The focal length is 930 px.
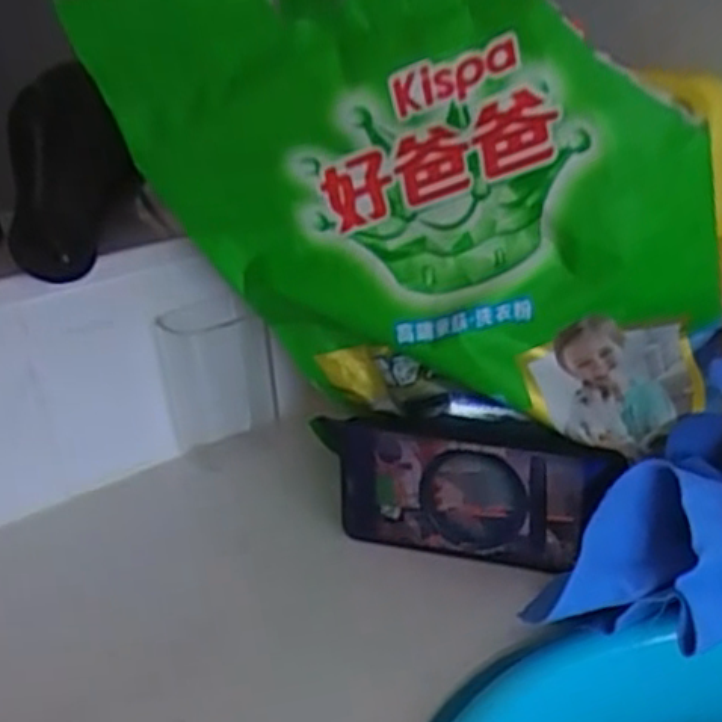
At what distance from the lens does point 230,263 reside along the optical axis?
0.573 metres

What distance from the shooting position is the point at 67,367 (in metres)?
0.604

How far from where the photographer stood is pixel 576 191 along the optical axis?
460 millimetres

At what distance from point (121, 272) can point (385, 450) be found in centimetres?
20.6

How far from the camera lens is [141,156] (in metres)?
0.550

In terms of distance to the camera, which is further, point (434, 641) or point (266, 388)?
point (266, 388)

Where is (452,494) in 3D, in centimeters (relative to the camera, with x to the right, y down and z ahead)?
(5.3, 7.7, 52.7)

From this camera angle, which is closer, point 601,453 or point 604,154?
point 604,154

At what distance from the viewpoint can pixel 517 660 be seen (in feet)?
1.476

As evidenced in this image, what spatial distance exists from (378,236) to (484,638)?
0.744 feet

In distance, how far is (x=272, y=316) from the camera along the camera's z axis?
60.5 centimetres

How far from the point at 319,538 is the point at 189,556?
8.0 cm

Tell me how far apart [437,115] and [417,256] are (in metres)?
0.080

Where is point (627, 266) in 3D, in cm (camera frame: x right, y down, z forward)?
(13.9, -4.9, 48.2)

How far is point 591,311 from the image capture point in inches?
19.58

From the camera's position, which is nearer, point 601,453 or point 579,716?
point 579,716

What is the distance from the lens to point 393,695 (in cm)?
44.4

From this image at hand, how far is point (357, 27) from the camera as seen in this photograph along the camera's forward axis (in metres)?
0.480

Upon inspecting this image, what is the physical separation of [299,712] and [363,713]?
3.2cm

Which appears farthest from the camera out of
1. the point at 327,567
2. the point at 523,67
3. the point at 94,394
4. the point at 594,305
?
the point at 94,394

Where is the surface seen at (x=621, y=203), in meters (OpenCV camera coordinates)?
(0.128, -0.077, 0.456)

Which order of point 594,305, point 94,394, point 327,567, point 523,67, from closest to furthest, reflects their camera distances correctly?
point 523,67, point 594,305, point 327,567, point 94,394

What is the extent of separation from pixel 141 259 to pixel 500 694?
13.72 inches
